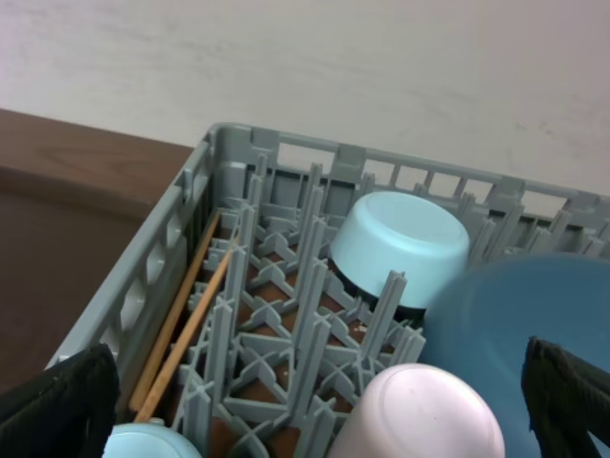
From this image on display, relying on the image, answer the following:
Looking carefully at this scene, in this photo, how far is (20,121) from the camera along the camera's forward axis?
0.57 m

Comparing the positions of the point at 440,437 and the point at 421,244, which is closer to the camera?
the point at 440,437

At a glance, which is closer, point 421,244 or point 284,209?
point 421,244

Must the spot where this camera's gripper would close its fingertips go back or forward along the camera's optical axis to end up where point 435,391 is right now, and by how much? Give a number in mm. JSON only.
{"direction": "forward", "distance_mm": 74}

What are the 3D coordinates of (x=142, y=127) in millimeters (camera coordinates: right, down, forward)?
(-235, -147, 599)

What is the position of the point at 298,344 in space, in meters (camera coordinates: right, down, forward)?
(-0.005, 0.083, 0.297)

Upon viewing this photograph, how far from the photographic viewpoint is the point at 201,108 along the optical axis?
22.86 inches

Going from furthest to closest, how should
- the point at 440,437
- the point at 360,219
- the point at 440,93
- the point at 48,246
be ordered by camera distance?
the point at 440,93 → the point at 48,246 → the point at 360,219 → the point at 440,437

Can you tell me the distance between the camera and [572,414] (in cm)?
7.8

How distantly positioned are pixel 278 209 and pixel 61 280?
0.22 meters

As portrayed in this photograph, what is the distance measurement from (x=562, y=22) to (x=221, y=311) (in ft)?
1.81

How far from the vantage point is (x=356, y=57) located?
0.54 m

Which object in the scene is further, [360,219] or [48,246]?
[48,246]

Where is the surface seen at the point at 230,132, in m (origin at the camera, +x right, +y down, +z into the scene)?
(-0.077, -0.100, 0.429)

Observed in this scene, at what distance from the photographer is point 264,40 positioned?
53.3 cm

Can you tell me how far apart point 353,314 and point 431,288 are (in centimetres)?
7.2

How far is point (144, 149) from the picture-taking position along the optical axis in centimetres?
57.0

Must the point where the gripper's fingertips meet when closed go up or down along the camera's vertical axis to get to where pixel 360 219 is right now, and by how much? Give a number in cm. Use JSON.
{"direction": "up", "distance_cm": 4.2}

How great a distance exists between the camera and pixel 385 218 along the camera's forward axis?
1.072 ft

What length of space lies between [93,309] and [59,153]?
0.41m

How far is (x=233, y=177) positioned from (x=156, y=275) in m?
0.21

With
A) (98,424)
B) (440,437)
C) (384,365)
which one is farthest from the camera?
(384,365)

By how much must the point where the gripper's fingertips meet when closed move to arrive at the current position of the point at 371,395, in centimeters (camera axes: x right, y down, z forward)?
(2.6, 3.3, 7.1)

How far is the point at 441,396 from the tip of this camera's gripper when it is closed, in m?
0.10

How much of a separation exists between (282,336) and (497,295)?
152 mm

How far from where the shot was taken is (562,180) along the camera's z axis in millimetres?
599

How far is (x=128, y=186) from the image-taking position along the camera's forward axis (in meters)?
0.48
